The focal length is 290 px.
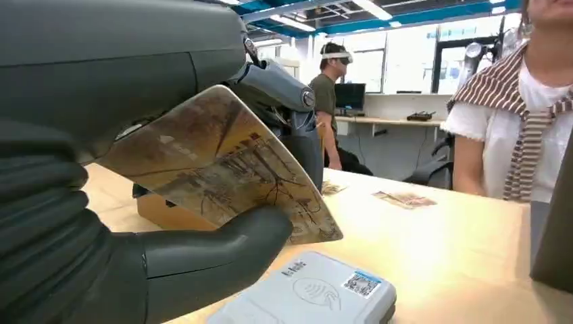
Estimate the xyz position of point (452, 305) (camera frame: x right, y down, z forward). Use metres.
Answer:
(0.131, 0.114, 0.232)

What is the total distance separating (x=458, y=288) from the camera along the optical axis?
25.3cm

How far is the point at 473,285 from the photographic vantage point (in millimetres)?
257

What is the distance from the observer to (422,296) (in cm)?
24.2

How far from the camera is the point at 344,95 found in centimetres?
258.4

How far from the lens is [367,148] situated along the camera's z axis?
2.528 m

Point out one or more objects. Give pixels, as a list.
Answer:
- card (223, 172)

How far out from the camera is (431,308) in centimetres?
22.8

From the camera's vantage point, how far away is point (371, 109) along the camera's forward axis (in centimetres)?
254.8

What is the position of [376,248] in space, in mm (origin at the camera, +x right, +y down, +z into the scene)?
(96, 93, 321)

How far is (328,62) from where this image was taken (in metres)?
1.966
